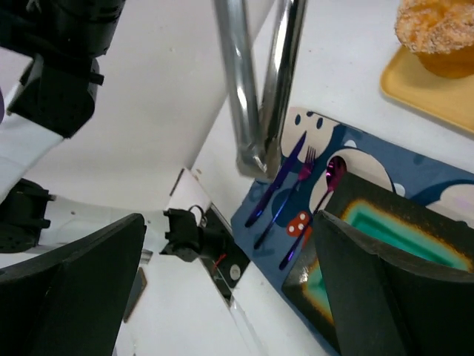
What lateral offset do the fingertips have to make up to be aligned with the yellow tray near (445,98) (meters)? right 0.263 meters
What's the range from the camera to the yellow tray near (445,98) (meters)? approximately 0.359 meters
